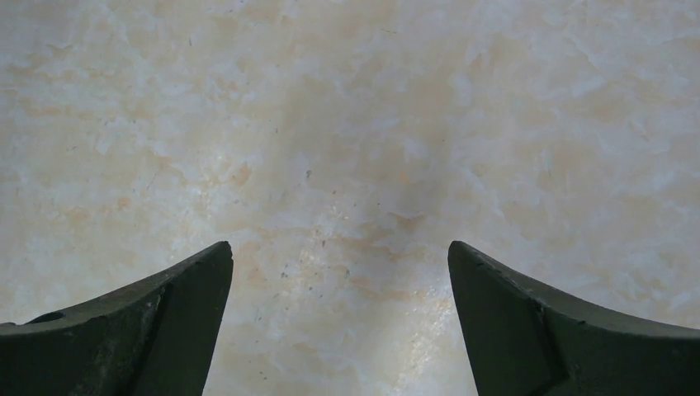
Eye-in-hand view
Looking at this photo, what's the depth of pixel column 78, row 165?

I'd say 31.8 cm.

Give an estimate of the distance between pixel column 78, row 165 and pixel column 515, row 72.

It's about 37.9 cm.

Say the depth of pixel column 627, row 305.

Close to 24.7 cm.

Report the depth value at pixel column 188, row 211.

I'd estimate 30.0 cm.

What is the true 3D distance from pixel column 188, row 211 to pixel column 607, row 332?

Best guess: 30.0 cm.

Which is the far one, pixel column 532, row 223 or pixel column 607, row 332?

I'd go with pixel column 532, row 223.

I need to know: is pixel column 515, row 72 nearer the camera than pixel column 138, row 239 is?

yes

